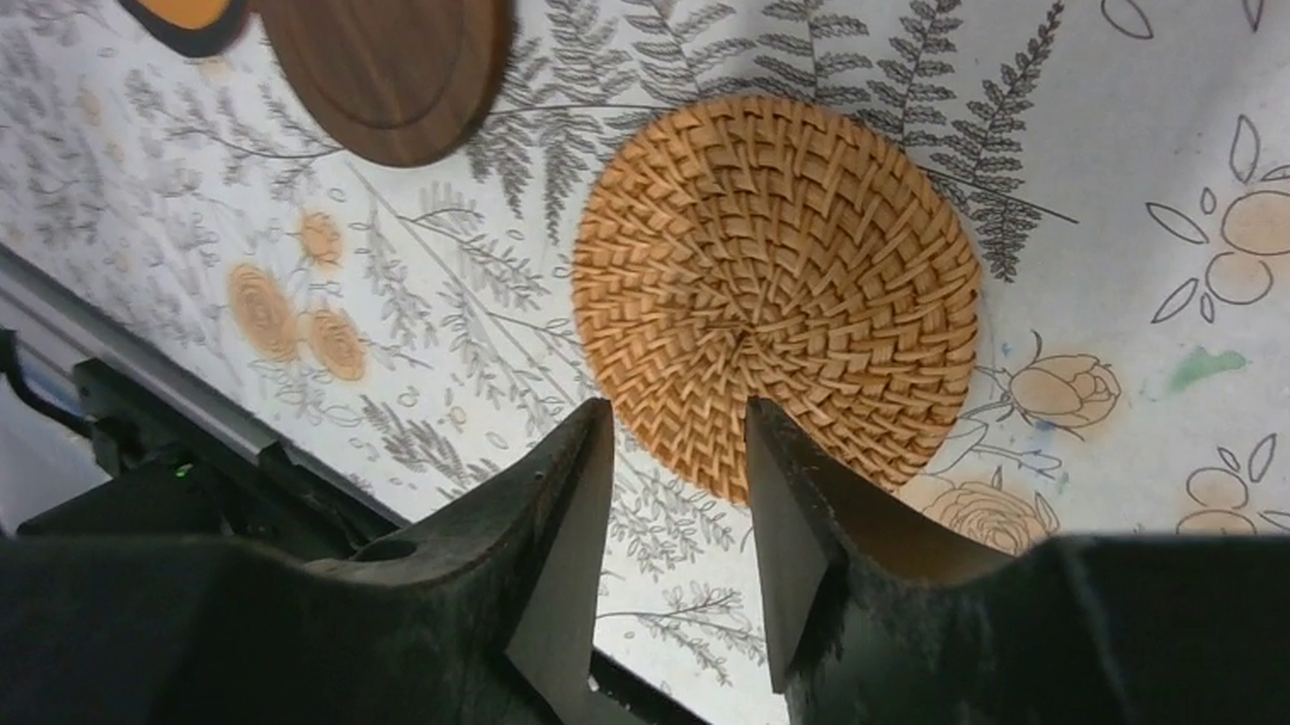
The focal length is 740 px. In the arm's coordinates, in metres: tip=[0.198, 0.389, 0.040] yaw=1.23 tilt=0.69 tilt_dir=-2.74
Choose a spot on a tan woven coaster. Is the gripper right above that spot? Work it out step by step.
Tan woven coaster: pixel (778, 273)
Where the gripper would land: (733, 367)
Gap right in the picture: about 0.010 m
Gap up in the picture: about 0.024 m
Picture right, in the arm's axes = (cos(yaw), sin(yaw)) = (cos(1.23), sin(1.23)) = (0.334, 0.942)
Picture up, in the arm's axes = (-sin(yaw), cos(yaw)) = (-0.942, 0.334)
Move = gap right * picture right + gap up * picture up = 0.010 * (0.334, 0.942) + 0.024 * (-0.942, 0.334) = (-0.019, 0.017) m
New position = tip + move = (0.198, 0.389) + (-0.019, 0.017) = (0.179, 0.406) m
Distance to move = sqrt((-0.019)^2 + 0.017^2) = 0.025 m
Lined up (within 0.02 m)? 0.025 >= 0.02, so no
